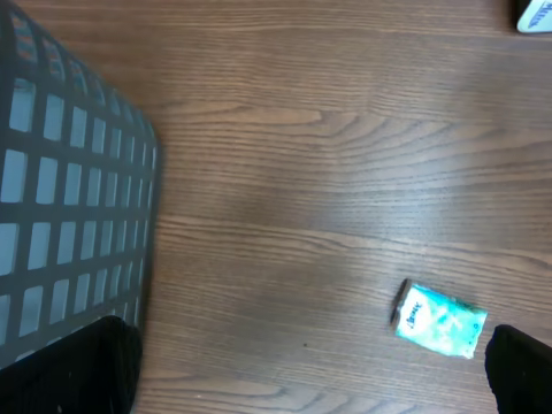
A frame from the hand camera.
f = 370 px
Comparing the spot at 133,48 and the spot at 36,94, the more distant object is the spot at 133,48.
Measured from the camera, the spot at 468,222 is 0.354 m away.
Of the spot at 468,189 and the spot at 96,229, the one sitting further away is the spot at 468,189.
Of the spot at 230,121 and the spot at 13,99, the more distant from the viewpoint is the spot at 230,121.
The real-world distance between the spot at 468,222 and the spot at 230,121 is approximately 0.265 m.
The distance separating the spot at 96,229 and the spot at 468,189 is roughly 0.330 m.
